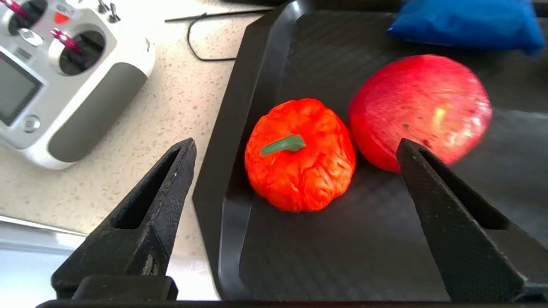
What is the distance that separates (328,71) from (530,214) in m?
0.207

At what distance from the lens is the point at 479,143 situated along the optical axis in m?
0.237

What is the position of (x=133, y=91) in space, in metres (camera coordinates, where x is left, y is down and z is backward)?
(0.146, -0.066, -0.283)

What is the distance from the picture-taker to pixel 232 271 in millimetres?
212

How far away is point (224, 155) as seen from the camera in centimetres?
23.4

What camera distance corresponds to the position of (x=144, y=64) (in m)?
0.279

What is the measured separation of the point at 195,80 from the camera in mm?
315

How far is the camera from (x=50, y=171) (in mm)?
281

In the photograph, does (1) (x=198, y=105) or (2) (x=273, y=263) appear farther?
(1) (x=198, y=105)

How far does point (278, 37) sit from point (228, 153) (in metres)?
0.143

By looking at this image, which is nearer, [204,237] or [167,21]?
[204,237]

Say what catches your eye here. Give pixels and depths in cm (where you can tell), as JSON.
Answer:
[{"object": "green stem", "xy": [290, 143], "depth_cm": 18.4}, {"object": "thin black cable", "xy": [189, 39]}, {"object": "blue bag", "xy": [466, 21], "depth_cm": 24.2}, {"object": "black tray", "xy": [334, 252], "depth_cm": 21.2}, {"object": "grey remote controller", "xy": [55, 77], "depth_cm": 25.6}, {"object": "smooth red fruit", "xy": [419, 109], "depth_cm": 18.1}]

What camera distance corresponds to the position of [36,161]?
0.793 feet

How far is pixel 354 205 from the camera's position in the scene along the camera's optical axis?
224mm

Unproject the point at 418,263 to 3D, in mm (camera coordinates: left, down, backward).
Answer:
(-107, 81, -205)

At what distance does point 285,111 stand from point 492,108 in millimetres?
195

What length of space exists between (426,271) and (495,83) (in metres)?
0.189

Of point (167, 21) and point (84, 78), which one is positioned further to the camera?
point (167, 21)
